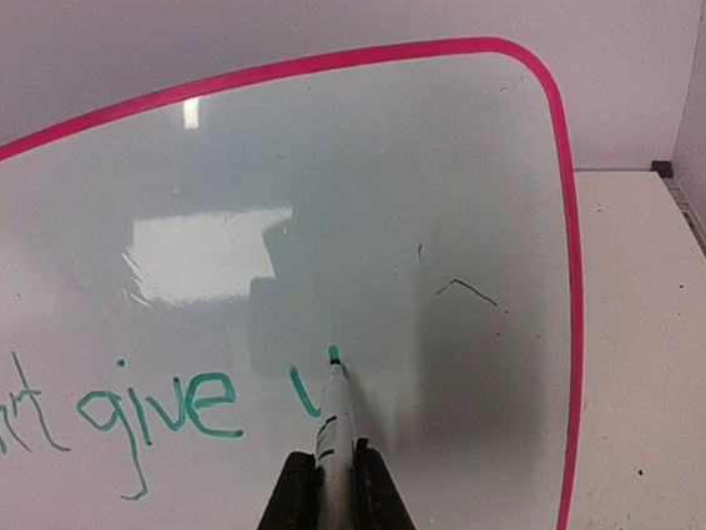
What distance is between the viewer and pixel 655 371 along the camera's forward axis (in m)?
0.283

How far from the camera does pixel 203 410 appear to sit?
0.141m

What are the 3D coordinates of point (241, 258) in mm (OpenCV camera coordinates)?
(-35, -2, 132)

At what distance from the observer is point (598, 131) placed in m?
0.465

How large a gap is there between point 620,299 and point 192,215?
36.2 cm

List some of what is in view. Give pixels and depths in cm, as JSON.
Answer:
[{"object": "marker", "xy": [334, 417], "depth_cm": 10.7}]

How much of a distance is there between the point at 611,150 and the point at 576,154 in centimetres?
5.0

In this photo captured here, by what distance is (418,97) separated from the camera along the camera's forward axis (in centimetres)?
12.6

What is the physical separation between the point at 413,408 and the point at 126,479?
12.0cm

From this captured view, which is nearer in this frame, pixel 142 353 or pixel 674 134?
pixel 142 353

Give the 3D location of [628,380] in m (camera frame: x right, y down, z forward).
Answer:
(0.217, 0.092, 0.285)

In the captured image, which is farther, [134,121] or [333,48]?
[333,48]

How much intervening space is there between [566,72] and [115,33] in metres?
0.574

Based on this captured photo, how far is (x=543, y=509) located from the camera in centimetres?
15.8

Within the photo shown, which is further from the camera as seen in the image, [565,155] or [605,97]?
[605,97]

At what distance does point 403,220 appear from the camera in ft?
0.435

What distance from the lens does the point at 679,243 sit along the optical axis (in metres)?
0.363

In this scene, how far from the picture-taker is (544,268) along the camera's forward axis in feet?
0.453
